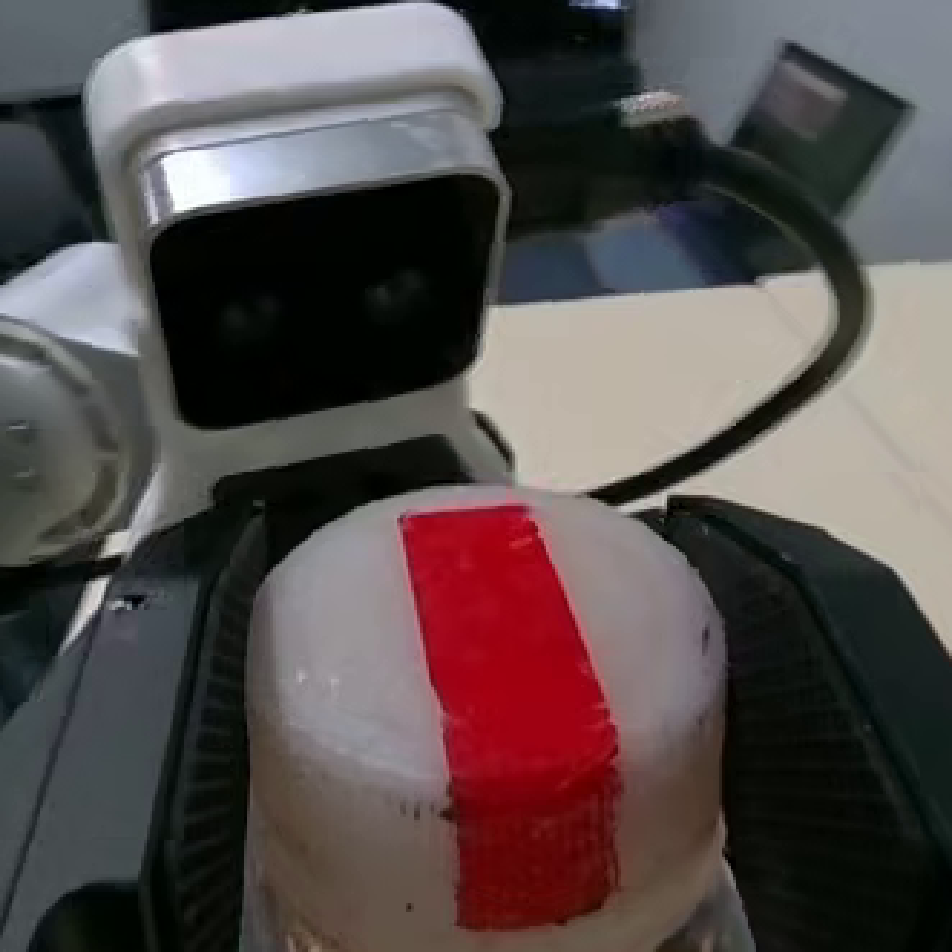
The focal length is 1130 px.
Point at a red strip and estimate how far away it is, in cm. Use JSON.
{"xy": [530, 734], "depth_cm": 7.4}
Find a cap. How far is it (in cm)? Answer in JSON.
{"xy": [487, 668], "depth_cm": 7.9}
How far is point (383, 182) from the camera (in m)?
0.113
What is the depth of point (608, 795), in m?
0.074
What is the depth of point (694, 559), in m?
0.096
